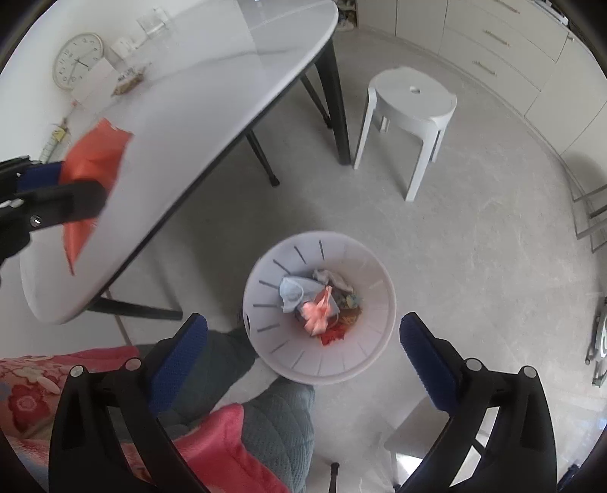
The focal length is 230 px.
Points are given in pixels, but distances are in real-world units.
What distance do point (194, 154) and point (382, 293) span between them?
0.360 meters

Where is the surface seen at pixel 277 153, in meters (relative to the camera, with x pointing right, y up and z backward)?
(-0.126, 0.476, -1.086)

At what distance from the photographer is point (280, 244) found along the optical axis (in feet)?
1.294

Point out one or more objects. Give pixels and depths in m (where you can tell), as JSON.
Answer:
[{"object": "white bin", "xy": [262, 284], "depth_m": 0.424}, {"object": "white stool", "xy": [412, 110], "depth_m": 0.538}, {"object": "crumpled pink wrapper", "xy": [319, 315]}]

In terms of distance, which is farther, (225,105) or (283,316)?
(283,316)

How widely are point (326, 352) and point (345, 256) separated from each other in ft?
0.691

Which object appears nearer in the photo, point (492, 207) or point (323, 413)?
point (323, 413)

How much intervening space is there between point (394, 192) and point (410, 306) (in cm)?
48.5

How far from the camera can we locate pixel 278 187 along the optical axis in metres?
1.037

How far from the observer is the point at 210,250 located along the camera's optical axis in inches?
40.09

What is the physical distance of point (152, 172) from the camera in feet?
0.681

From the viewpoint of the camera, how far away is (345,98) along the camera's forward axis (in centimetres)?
112.5

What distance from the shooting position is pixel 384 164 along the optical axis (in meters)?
0.981

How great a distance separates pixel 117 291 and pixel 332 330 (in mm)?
1317

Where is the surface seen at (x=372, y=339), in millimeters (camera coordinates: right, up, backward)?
(125, -161, -383)

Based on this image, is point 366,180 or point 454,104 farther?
point 366,180

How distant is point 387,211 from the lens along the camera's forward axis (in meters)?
0.926

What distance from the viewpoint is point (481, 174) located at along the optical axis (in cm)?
88.7
